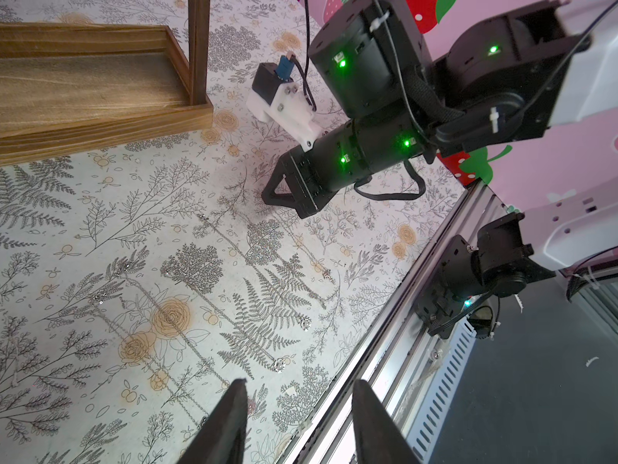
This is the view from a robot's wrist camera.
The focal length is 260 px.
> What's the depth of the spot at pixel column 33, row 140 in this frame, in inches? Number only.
10.5
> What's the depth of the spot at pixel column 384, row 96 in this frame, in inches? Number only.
7.9
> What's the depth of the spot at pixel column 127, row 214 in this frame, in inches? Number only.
11.7
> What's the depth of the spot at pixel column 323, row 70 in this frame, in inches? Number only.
7.6
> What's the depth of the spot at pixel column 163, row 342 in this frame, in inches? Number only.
10.4
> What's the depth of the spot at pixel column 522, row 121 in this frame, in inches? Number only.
7.3
